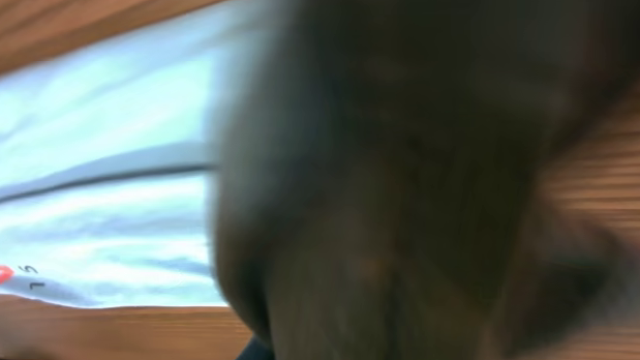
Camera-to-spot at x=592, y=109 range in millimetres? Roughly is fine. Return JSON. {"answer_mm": 114}
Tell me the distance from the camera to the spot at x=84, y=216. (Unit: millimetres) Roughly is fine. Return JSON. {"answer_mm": 212}
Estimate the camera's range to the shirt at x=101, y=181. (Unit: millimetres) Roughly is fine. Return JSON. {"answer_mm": 186}
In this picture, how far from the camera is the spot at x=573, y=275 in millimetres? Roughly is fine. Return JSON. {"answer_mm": 167}
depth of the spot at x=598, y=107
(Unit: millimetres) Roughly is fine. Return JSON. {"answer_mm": 114}
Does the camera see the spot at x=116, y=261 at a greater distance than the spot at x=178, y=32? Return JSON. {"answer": true}
